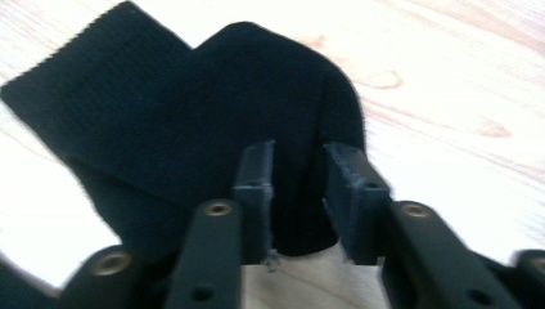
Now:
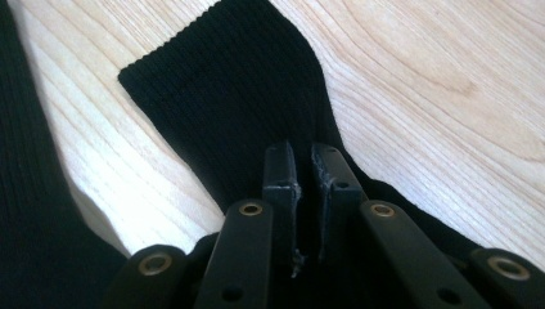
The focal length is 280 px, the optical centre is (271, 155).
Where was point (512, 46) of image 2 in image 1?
out of view
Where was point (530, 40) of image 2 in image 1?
out of view
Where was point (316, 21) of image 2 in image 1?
[173, 13]
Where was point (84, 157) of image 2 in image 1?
out of view
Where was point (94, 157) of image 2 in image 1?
out of view
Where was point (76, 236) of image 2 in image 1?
out of view
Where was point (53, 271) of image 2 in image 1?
out of view
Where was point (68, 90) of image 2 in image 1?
out of view
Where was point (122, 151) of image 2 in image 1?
out of view
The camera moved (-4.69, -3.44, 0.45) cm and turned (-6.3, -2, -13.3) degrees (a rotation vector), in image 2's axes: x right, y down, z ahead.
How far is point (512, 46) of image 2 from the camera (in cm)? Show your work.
In image 1: out of view, so can't triangulate
Depth ≈ 13.2 cm
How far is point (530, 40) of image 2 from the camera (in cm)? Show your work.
In image 1: out of view, so can't triangulate
Depth ≈ 13.3 cm
